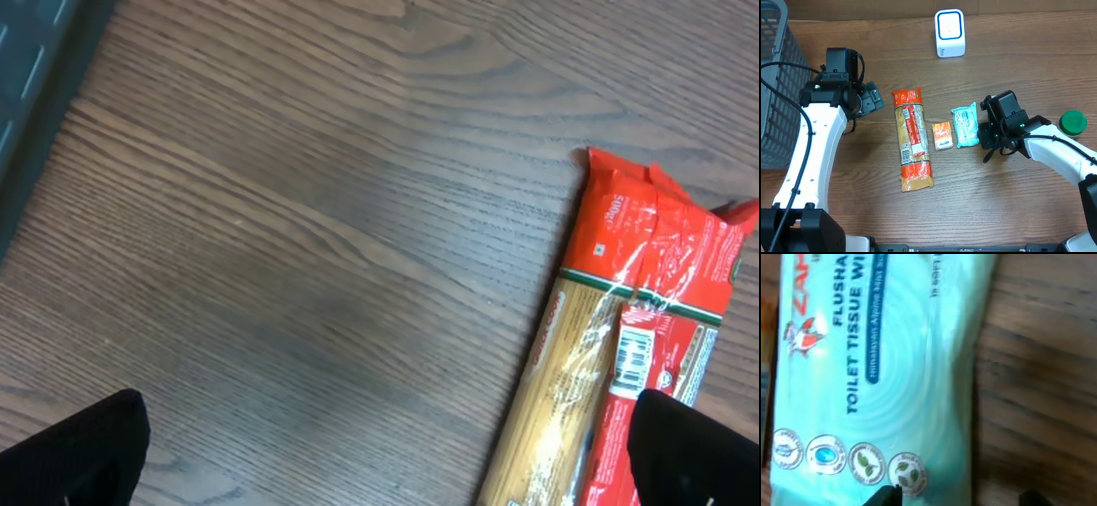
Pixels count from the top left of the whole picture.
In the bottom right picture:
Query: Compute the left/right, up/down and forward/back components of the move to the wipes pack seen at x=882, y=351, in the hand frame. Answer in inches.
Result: Left 1.0 inches, up 1.4 inches, forward 1.0 inches.
